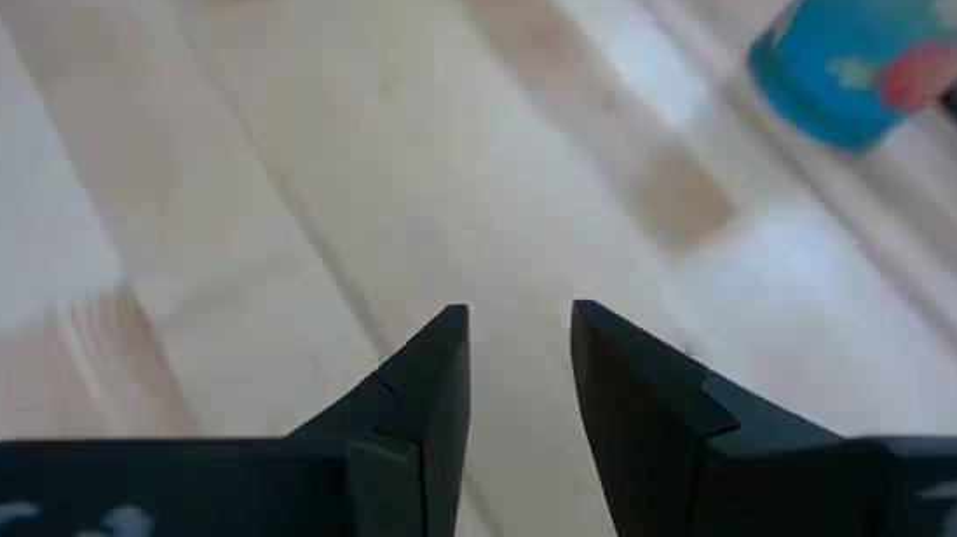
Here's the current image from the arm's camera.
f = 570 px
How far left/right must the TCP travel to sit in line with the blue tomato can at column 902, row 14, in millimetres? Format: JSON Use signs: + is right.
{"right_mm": 129}
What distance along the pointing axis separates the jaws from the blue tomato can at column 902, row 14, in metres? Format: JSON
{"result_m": 0.096}
